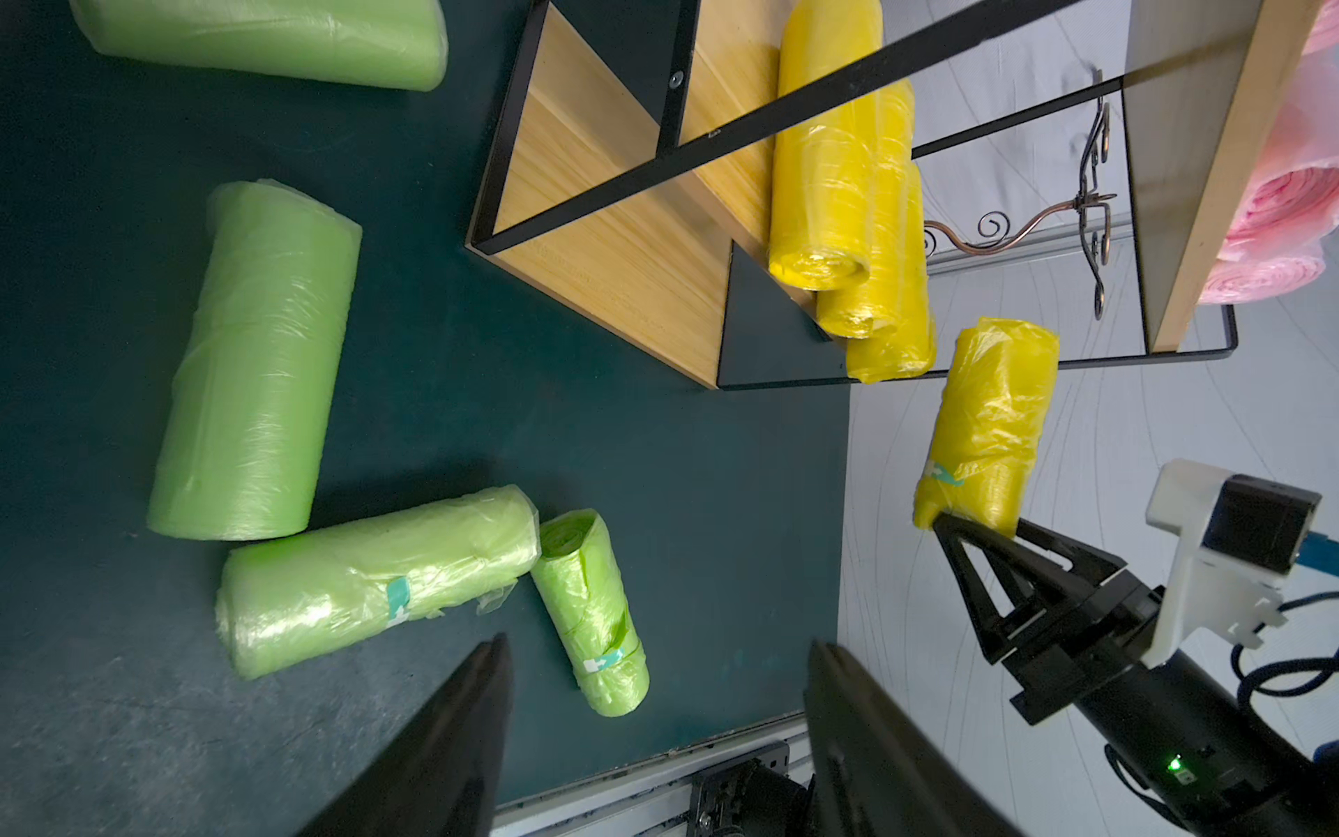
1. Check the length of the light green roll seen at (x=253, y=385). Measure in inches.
5.4 in
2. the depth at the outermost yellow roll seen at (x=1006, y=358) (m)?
0.288 m
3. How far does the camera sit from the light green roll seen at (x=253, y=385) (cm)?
19.0 cm
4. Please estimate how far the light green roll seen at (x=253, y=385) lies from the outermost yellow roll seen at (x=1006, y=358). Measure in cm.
39.1 cm
